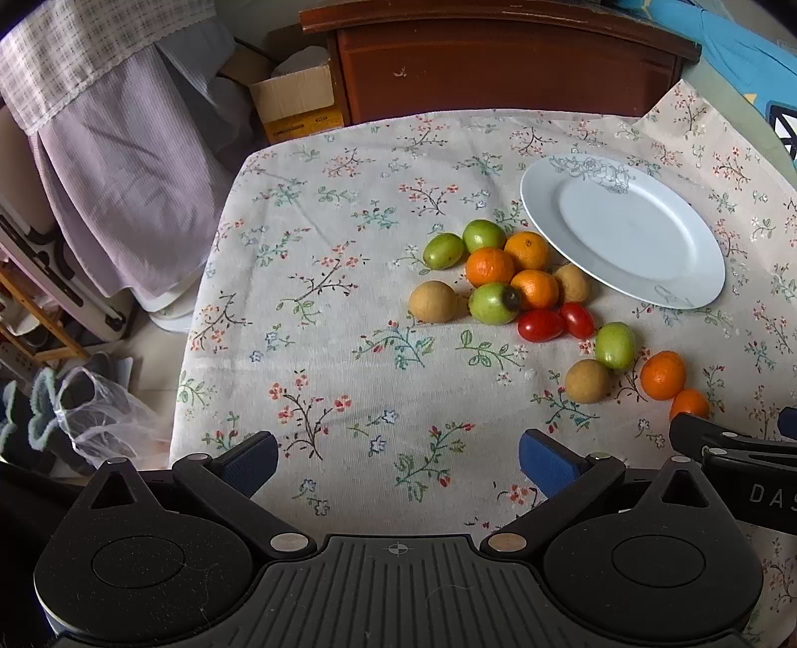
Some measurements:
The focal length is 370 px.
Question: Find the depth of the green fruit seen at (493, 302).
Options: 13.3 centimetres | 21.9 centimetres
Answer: 21.9 centimetres

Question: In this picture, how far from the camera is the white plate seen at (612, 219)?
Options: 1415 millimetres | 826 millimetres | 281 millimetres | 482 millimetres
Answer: 281 millimetres

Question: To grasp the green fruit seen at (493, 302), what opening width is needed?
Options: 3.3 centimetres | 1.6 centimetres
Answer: 3.3 centimetres

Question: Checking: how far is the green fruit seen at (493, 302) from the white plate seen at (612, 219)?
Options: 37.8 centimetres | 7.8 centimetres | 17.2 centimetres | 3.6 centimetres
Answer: 17.2 centimetres

